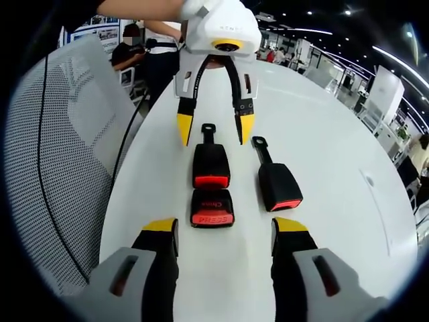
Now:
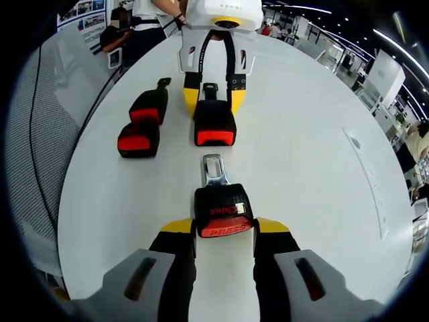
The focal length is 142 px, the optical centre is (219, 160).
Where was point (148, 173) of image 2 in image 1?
[228, 242]
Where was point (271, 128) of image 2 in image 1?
[313, 186]
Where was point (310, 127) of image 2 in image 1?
[337, 177]
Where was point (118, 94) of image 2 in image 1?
[156, 135]
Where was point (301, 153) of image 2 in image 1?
[334, 205]
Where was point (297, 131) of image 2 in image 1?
[330, 184]
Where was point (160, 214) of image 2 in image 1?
[247, 275]
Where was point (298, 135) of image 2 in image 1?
[331, 188]
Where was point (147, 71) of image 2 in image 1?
hidden
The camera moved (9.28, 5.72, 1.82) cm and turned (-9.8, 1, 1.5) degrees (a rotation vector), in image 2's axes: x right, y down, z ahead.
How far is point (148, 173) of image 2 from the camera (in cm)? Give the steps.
Match in image 1: (228, 242)
Lens distortion: too large to triangulate
Estimated depth ≈ 15.1 cm
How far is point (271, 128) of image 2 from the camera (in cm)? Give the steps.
Match in image 1: (313, 186)
Lens distortion: too large to triangulate
Estimated depth ≈ 21.4 cm
